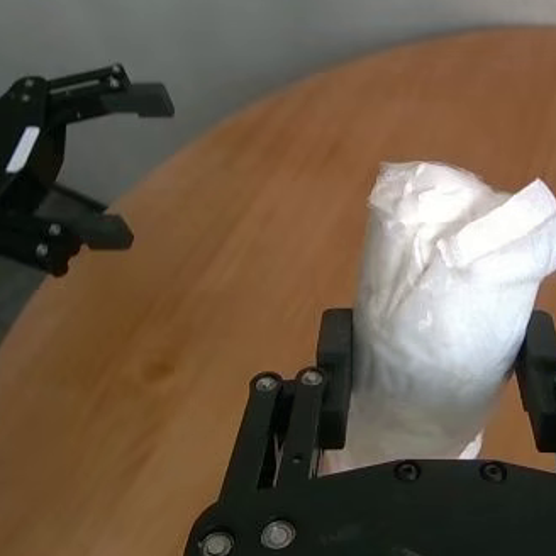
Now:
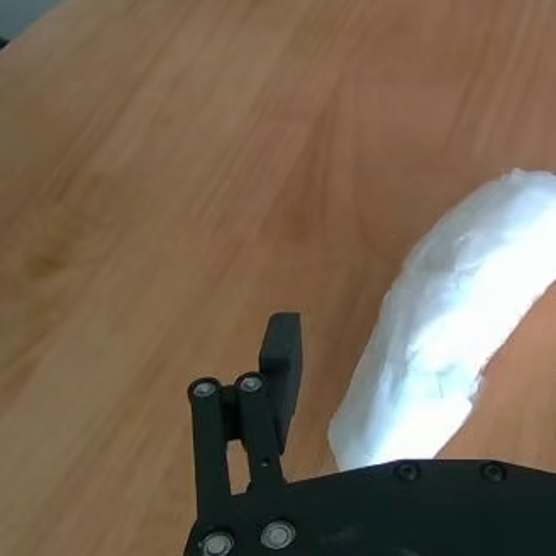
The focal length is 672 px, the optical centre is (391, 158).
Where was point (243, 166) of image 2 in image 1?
[324, 286]
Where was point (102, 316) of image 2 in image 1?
[208, 409]
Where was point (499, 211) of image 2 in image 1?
moved
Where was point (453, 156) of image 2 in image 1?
hidden
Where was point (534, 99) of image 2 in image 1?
out of view
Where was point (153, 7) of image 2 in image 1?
[245, 159]
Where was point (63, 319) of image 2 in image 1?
[175, 412]
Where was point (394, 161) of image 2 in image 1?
hidden
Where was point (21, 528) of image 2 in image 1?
out of view
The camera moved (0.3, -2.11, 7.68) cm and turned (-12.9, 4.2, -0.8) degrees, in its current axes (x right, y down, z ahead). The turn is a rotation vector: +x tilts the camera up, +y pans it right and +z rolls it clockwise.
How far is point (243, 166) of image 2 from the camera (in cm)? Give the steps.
In image 1: (324, 286)
Lens distortion: small
With the camera's turn undone = (324, 286) rotated by (12.9, -4.2, 0.8) degrees = (274, 132)
Parallax in y = 132 - 166 = -34 px
Pixels from centre = 132 - 158 = -26 px
Depth = (focal length × move down - pixels from centre × move ahead) / parallax = (672 × (-2.11) - (-26) × 7.68) / (-34) = (-1417.92 - (-199.68)) / (-34) = -1218.24 / (-34) = 35.8 cm
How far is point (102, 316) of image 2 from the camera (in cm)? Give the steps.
In image 1: (208, 409)
Lens distortion: small
With the camera's turn undone = (208, 409) rotated by (12.9, -4.2, 0.8) degrees = (163, 248)
Parallax in y = 248 - 316 = -68 px
Pixels from centre = 248 - 158 = 90 px
Depth = (focal length × move down - pixels from centre × move ahead) / parallax = (672 × (-2.11) - 90 × 7.68) / (-68) = (-1417.92 - 691.2) / (-68) = -2109.12 / (-68) = 31.0 cm
